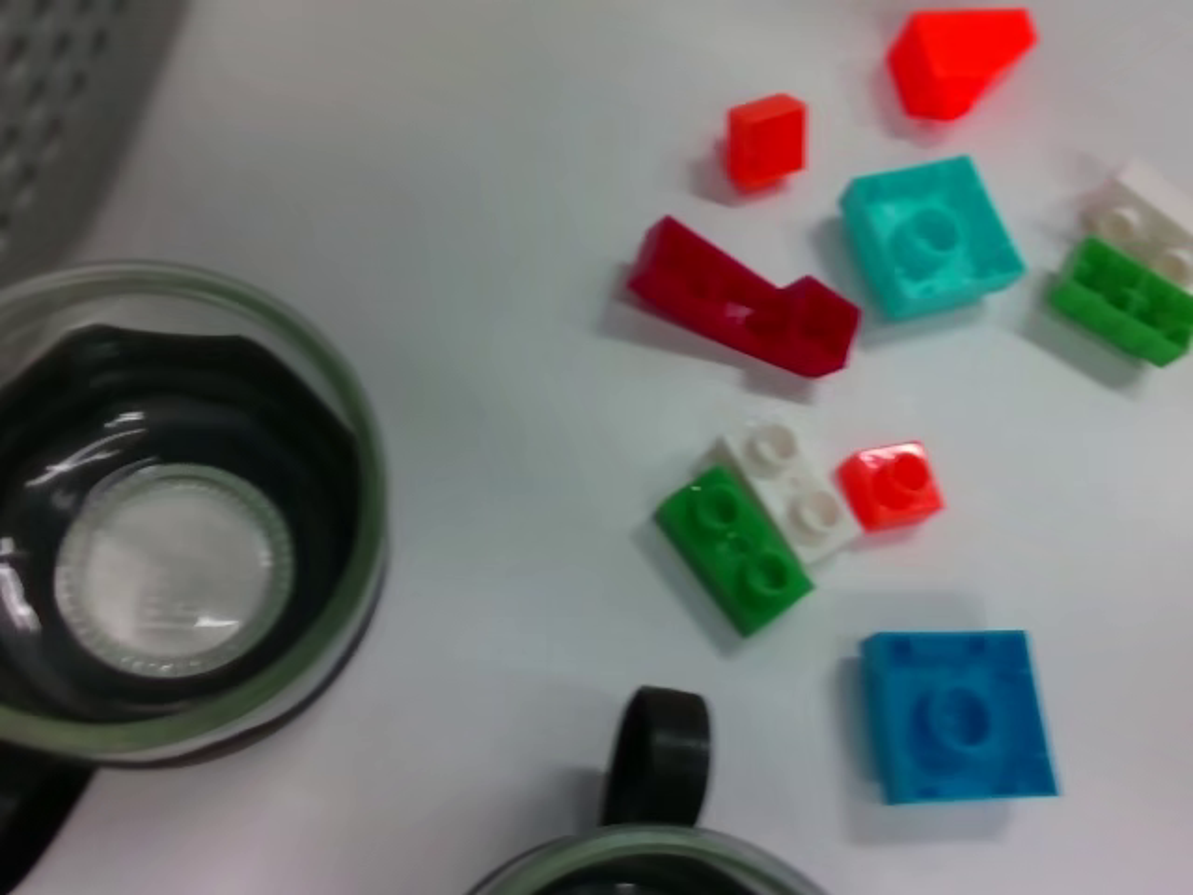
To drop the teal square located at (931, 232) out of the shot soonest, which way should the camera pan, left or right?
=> Left
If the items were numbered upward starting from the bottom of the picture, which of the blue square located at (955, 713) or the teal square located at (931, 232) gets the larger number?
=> The teal square
